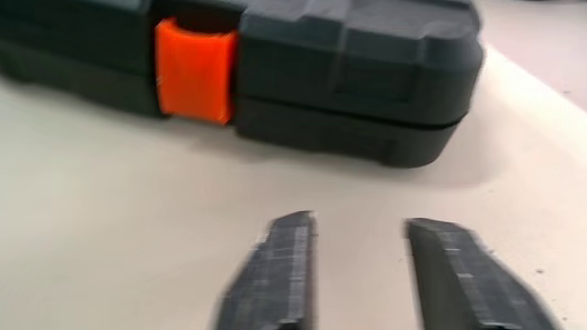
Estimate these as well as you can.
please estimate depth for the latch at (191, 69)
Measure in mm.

It's 170 millimetres away.

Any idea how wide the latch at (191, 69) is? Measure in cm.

Approximately 3.1 centimetres.

